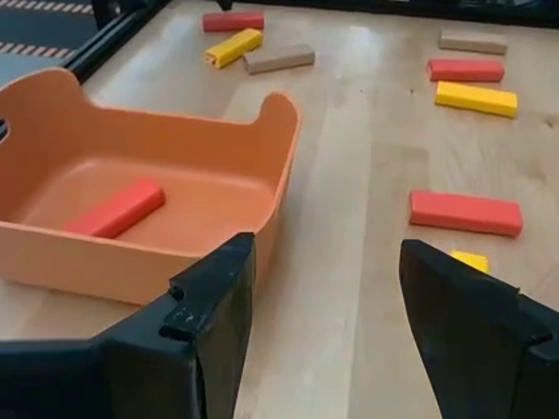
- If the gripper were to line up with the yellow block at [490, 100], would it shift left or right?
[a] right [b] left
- a
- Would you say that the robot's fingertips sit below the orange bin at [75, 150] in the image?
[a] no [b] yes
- b
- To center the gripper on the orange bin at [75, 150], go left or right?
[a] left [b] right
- a
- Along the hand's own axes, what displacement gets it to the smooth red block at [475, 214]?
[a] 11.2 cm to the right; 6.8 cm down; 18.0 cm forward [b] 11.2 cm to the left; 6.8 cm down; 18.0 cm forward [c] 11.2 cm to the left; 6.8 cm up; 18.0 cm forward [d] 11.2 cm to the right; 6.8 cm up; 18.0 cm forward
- a
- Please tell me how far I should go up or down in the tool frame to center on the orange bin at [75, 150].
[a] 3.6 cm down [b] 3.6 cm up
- a
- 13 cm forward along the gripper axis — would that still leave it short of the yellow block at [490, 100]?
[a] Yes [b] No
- a
